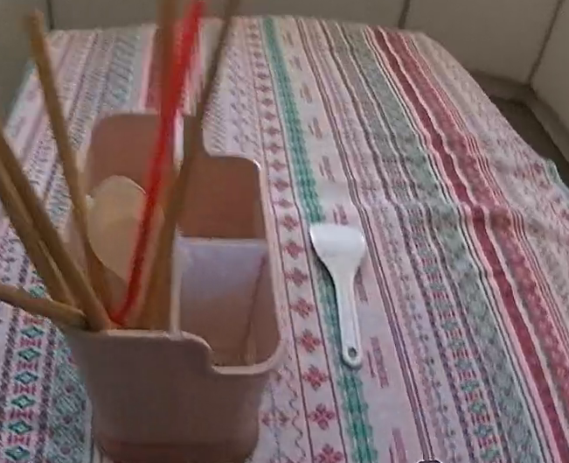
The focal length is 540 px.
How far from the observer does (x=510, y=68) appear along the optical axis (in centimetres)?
129.8

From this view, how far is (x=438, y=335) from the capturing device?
15.40 inches

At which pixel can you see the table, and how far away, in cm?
(532, 376), 37.8 cm

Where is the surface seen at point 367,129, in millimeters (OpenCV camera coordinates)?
(91, -112, 575)

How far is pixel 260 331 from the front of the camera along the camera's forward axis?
284 mm

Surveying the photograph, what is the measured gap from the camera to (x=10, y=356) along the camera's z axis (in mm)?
320

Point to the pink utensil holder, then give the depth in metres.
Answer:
(178, 341), 0.198 metres

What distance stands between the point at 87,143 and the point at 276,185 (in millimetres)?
236

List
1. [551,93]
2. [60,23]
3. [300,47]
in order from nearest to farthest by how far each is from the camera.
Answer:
[300,47] → [60,23] → [551,93]

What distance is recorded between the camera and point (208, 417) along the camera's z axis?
0.831 feet

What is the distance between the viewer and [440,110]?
2.069 ft

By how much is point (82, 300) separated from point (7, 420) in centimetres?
17.3

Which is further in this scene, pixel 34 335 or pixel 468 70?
pixel 468 70

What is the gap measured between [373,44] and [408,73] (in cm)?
8.2

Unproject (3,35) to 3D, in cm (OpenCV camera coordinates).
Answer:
(-46.7, -35.9, 79.6)

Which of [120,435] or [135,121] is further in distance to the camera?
[135,121]

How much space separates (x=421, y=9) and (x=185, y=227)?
104.7cm

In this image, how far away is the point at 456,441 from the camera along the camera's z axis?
33.1 cm

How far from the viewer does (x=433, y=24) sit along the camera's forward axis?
119.9cm
